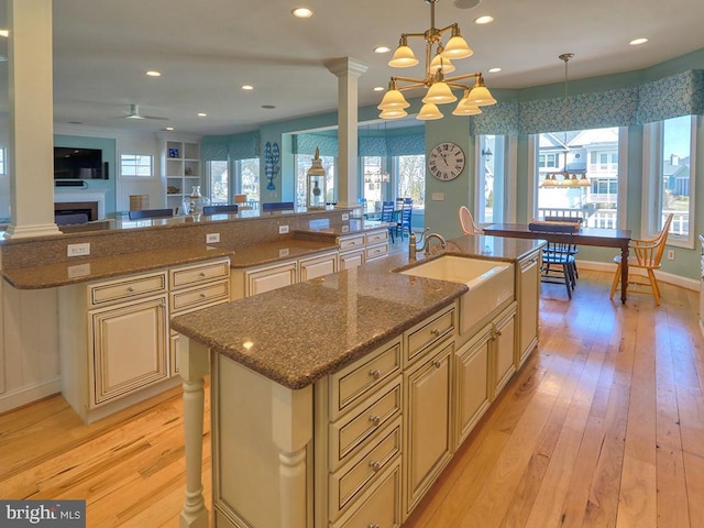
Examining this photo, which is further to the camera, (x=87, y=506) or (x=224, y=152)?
(x=224, y=152)

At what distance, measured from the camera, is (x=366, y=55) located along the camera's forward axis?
461 centimetres

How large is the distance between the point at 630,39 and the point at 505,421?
4.18m

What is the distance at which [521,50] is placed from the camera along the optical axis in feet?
15.0

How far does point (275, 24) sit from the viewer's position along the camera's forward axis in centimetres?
377

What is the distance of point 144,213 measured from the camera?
428cm

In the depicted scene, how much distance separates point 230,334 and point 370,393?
453mm

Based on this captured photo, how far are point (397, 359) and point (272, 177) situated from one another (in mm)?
8262

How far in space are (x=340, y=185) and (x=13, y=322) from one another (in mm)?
3308

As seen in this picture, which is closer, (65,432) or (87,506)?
(87,506)

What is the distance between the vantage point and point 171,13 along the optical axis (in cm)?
353

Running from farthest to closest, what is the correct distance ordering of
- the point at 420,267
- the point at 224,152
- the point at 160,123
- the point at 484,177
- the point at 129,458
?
the point at 224,152 > the point at 160,123 > the point at 484,177 > the point at 420,267 > the point at 129,458

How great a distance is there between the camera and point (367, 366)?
1.28 metres

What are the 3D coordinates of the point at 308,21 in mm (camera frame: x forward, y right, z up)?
(3674, -367, 2047)

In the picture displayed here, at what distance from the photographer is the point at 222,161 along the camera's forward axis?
11086mm

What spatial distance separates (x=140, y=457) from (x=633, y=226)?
639cm

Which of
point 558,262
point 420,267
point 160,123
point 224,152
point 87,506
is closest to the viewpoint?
point 87,506

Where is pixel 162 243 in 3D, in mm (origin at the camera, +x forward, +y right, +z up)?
(3080, -1342, 144)

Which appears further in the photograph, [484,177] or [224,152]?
[224,152]

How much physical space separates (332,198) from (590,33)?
278 inches

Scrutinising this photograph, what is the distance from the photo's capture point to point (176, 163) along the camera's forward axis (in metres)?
10.8

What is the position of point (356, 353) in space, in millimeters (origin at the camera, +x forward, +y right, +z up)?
(1189, 14, -245)

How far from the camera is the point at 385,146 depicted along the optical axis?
10648 millimetres
